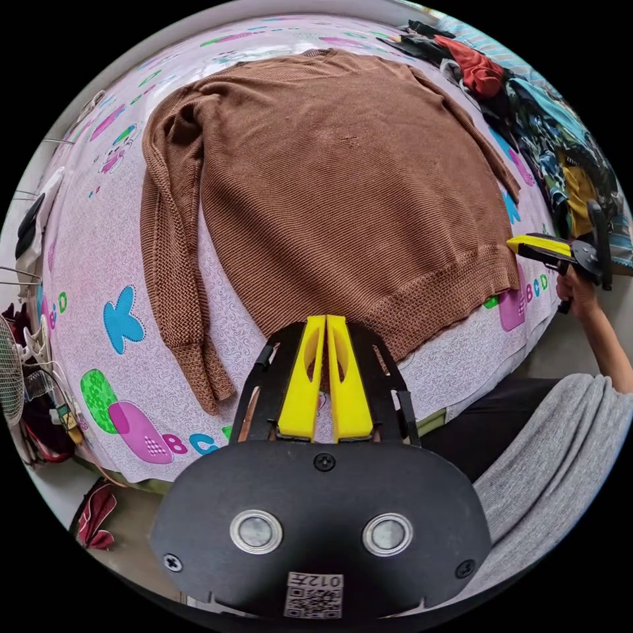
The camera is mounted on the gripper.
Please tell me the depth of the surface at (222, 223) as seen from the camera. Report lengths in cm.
16.4
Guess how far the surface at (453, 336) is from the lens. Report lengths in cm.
21.1
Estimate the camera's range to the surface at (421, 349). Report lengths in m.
0.211
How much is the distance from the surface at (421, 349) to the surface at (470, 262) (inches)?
5.6
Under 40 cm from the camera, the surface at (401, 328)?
Yes
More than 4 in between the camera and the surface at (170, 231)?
Yes
